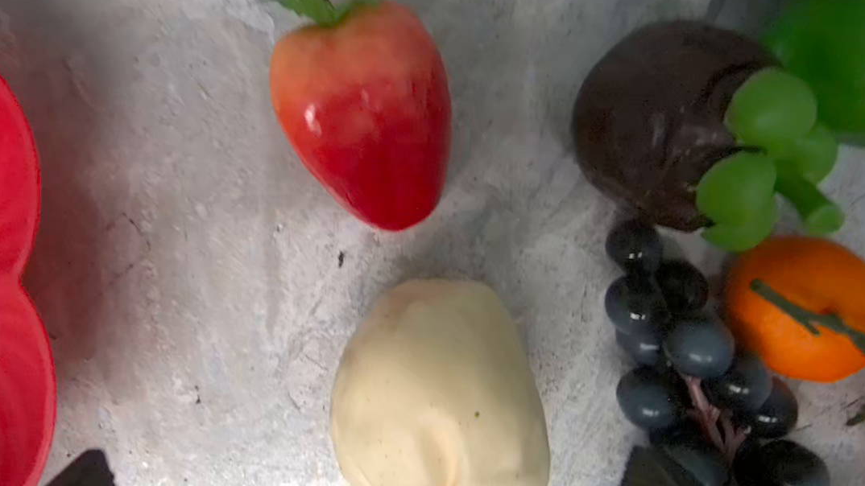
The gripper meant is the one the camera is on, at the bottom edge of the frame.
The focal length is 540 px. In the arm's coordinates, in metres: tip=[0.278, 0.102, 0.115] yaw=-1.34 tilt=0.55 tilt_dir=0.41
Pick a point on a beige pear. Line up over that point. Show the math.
Beige pear: pixel (440, 428)
Spot straight below the gripper: (384, 380)
Offset right in the image: about 0.015 m
Offset up in the image: about -0.010 m
Image right, in the arm's axes = (cos(yaw), sin(yaw)) = (cos(-1.34), sin(-1.34)) = (0.229, -0.973)
Image up, in the arm's axes = (-sin(yaw), cos(yaw)) = (0.973, 0.229)
Move = offset right * image right + offset up * image up = 0.015 * (0.229, -0.973) + (-0.010) * (0.973, 0.229) = (-0.006, -0.017) m
Goal = tip + move = (0.278, 0.102) + (-0.006, -0.017) = (0.272, 0.085) m
Length of the move = sqrt((-0.006)^2 + (-0.017)^2) = 0.018 m
Lined up to begin with (within 0.02 m)? 0.018 < 0.02, so yes
